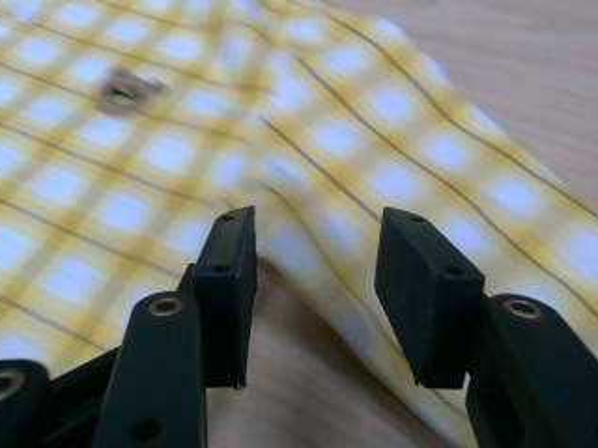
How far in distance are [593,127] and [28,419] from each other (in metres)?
0.218

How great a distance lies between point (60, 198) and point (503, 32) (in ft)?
0.729

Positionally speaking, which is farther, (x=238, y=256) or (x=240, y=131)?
(x=240, y=131)

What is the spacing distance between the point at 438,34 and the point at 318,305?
6.14 inches

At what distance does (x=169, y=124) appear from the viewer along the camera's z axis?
0.558 feet

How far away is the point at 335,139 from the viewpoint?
17.1 cm

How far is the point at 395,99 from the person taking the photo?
7.25 inches

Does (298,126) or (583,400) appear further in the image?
(298,126)

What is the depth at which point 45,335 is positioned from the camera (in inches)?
4.91

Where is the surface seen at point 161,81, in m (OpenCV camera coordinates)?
(-0.063, -0.065, 0.182)

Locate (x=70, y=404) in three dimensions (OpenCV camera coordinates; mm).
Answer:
(-36, 28, 61)

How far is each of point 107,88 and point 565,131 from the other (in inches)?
7.94

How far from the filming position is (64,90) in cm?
17.7

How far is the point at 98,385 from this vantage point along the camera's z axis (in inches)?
2.51

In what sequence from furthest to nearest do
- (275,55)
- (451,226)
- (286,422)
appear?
(275,55), (451,226), (286,422)

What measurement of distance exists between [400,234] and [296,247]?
0.205 feet

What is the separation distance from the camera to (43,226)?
143 millimetres

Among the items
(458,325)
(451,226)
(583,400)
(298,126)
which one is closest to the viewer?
(583,400)

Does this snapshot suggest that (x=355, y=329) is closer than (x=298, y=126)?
Yes

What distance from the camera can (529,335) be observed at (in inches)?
2.52

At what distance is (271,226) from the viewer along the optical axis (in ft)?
0.491

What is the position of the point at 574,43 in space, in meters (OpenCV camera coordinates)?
(0.137, -0.090, 0.208)

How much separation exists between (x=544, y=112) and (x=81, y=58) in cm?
21.4
